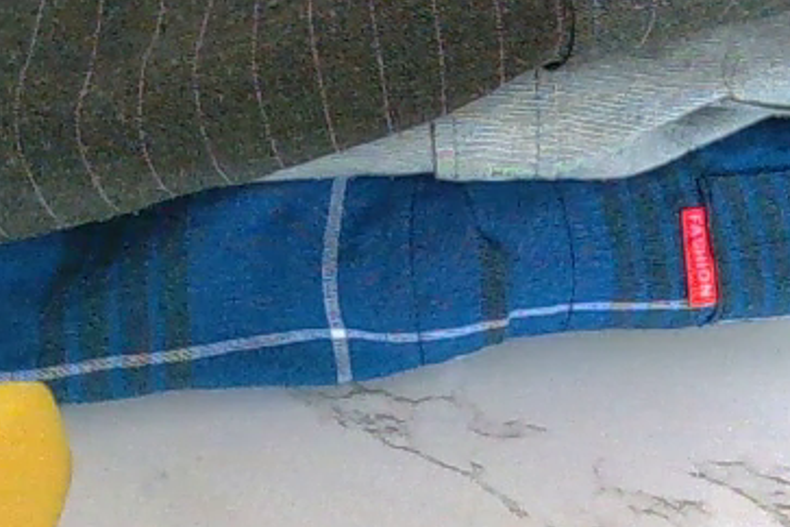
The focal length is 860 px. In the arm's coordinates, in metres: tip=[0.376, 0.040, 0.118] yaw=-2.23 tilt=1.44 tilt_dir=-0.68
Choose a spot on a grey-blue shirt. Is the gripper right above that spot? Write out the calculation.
Grey-blue shirt: pixel (771, 77)
Going straight down, the gripper lands: below the image
Error right in the image ≈ 0.068 m
Error up in the image ≈ 0.117 m
Image right, in the arm's axes = (cos(yaw), sin(yaw)) = (cos(-2.23), sin(-2.23)) = (-0.612, -0.790)
Image up, in the arm's axes = (-sin(yaw), cos(yaw)) = (0.790, -0.612)
Move = error right × image right + error up × image up = 0.068 × (-0.612, -0.790) + 0.117 × (0.790, -0.612) = (0.051, -0.125) m
Goal = tip + move = (0.376, 0.040) + (0.051, -0.125) = (0.427, -0.085) m
Distance to move = √(0.051² + (-0.125)²) = 0.135 m
Lined up (within 0.02 m)? 0.135 ≥ 0.02, so no
